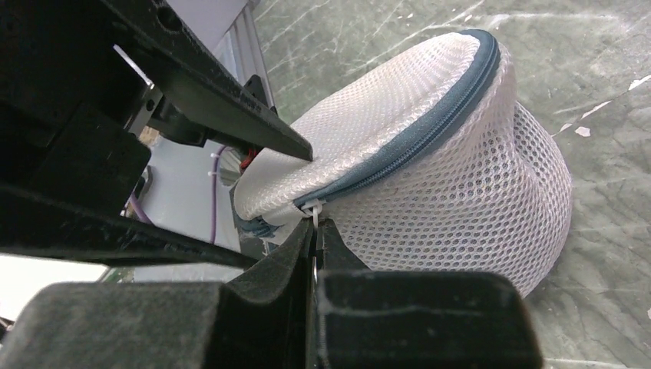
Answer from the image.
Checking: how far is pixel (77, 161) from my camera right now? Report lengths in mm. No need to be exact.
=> 127 mm.
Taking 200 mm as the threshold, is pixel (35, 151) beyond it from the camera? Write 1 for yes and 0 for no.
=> 0
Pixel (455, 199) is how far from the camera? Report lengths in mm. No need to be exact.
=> 139 mm.
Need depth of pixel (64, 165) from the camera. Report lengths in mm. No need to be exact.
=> 123 mm.
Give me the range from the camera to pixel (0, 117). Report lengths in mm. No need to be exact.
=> 106 mm.
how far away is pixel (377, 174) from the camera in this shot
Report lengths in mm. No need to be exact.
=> 120 mm.
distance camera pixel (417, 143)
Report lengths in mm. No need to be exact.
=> 116 mm.
